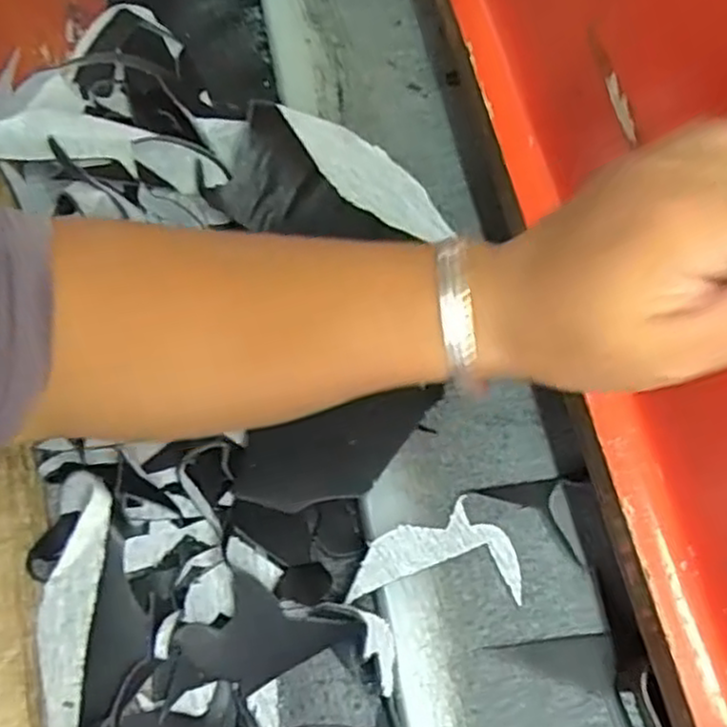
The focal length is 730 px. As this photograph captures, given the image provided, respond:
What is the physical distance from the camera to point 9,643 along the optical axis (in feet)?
1.230

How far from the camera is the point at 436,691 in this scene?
411mm

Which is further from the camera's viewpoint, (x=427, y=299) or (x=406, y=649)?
(x=406, y=649)

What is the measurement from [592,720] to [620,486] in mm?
136

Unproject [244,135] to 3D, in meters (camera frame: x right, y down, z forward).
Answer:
(-0.087, -0.165, 0.536)

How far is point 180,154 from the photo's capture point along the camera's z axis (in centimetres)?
52.1

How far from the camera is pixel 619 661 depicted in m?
0.427

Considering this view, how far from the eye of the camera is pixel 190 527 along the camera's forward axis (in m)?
0.444

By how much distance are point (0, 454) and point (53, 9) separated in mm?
376

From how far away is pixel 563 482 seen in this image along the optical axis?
47.4 cm

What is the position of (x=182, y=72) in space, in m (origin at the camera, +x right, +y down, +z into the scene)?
(-0.152, -0.243, 0.618)

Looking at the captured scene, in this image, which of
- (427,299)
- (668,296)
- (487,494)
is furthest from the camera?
(487,494)

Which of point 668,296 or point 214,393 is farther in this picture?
point 214,393

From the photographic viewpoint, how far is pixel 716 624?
0.370 meters

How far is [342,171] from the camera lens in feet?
1.744

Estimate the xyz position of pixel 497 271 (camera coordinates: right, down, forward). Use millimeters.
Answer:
(48, -33, 269)

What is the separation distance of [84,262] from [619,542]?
1.014 feet

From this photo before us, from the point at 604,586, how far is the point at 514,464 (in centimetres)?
9.0

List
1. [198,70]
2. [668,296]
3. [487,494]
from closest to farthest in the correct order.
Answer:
[668,296], [487,494], [198,70]

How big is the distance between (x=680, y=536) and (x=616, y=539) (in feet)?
0.105

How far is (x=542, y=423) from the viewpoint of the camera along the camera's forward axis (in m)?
0.488

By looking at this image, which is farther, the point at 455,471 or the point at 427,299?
the point at 455,471

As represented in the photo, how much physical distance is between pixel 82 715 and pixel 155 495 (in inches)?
4.95
